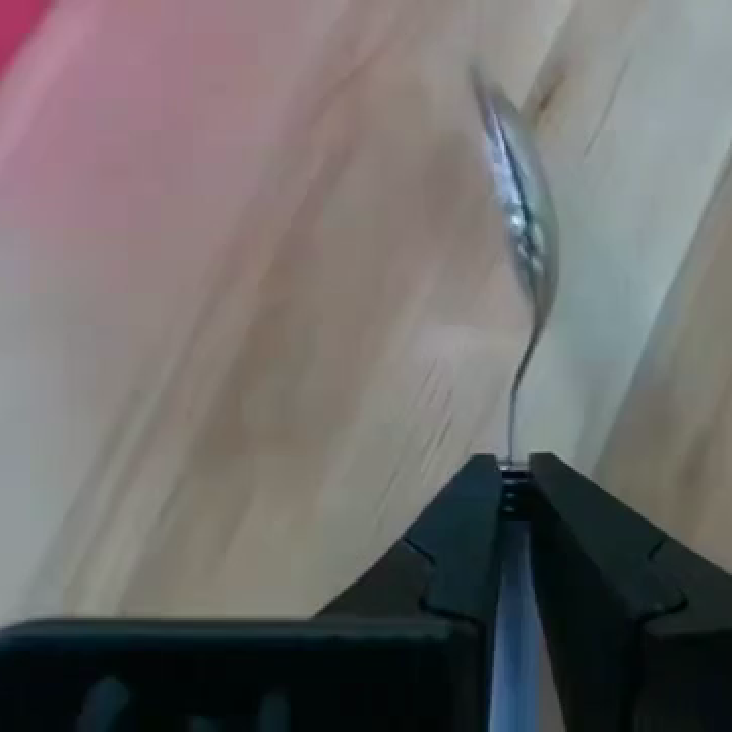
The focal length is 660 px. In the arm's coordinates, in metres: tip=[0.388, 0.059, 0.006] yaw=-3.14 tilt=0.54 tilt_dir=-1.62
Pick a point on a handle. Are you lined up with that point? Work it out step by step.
Handle: pixel (513, 425)
Where the gripper would land: (507, 489)
Gap right in the image ≈ 0.001 m
Gap up in the image ≈ 0.012 m
Image right, in the arm's axes = (cos(yaw), sin(yaw)) = (cos(-3.14), sin(-3.14)) = (-1.000, -0.002)
Image up, in the arm's axes = (-sin(yaw), cos(yaw)) = (0.002, -1.000)
Move = gap right × image right + gap up × image up = 0.001 × (-1.000, -0.002) + 0.012 × (0.002, -1.000) = (-0.001, -0.012) m
Target = tip + move = (0.388, 0.059) + (-0.001, -0.012) = (0.387, 0.047) m
Distance to move = √((-0.001)² + (-0.012)²) = 0.012 m
Lined up (within 0.02 m)? 0.012 < 0.02, so yes
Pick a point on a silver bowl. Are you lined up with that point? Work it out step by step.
Silver bowl: pixel (519, 194)
Where the gripper would land: (507, 489)
Gap right in the image ≈ 0.003 m
Gap up in the image ≈ 0.060 m
Image right, in the arm's axes = (cos(yaw), sin(yaw)) = (cos(-3.14), sin(-3.14)) = (-1.000, -0.002)
Image up, in the arm's axes = (-sin(yaw), cos(yaw)) = (0.002, -1.000)
Move = gap right × image right + gap up × image up = 0.003 × (-1.000, -0.002) + 0.060 × (0.002, -1.000) = (-0.003, -0.060) m
Target = tip + move = (0.388, 0.059) + (-0.003, -0.060) = (0.385, -0.001) m
Distance to move = √((-0.003)² + (-0.060)²) = 0.060 m
Lined up (within 0.02 m)? 0.060 ≥ 0.02, so no
